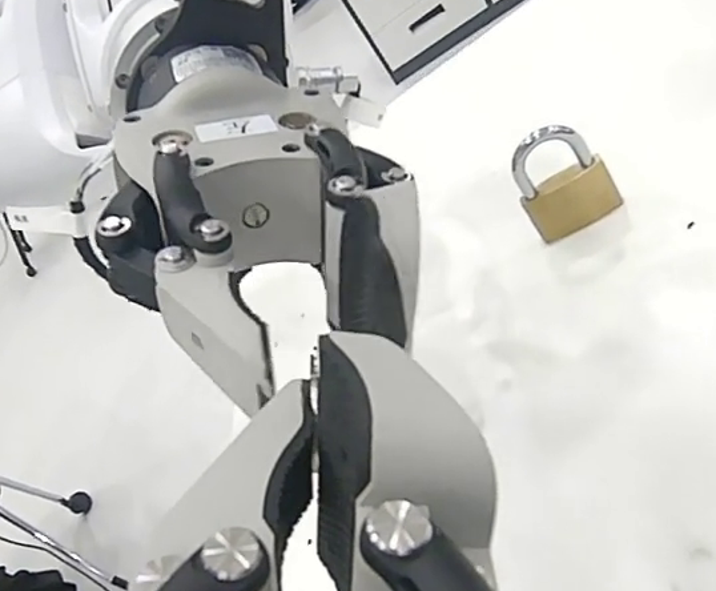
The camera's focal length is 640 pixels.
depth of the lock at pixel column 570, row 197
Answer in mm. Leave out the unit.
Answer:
356
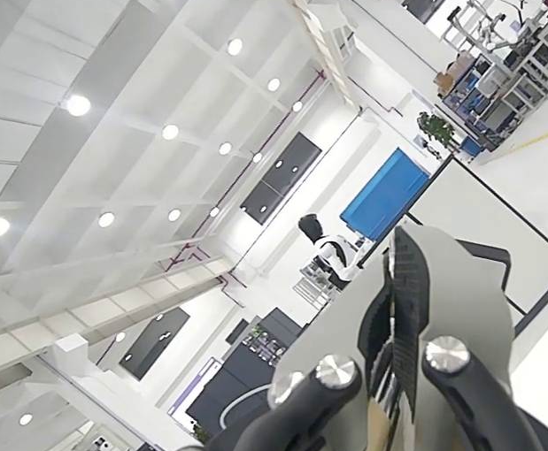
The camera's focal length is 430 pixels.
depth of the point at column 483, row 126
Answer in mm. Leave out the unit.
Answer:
6018
